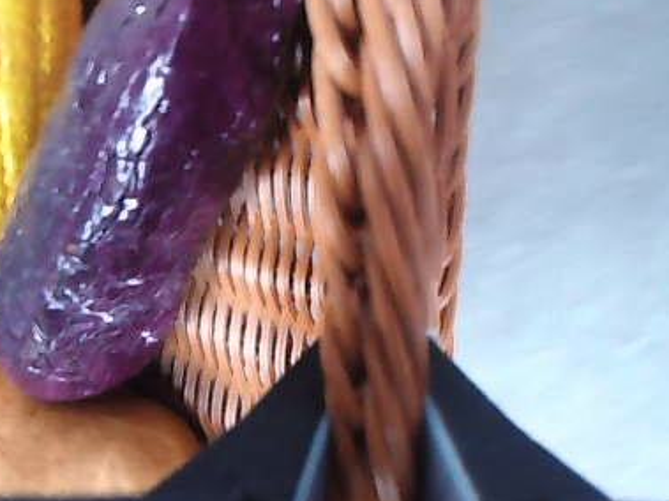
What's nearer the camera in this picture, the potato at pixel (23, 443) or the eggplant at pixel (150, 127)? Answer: The eggplant is in front.
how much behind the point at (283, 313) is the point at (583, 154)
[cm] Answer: The point at (583, 154) sits 9cm further back.
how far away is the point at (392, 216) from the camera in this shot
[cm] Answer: The point at (392, 216) sits about 10cm away.
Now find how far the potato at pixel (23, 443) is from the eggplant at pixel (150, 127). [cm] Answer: I'd say 10cm.
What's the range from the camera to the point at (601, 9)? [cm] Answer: The depth is 26cm.
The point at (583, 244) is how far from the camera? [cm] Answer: It's 28cm away.
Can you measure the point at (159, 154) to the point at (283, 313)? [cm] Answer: Close to 5cm.
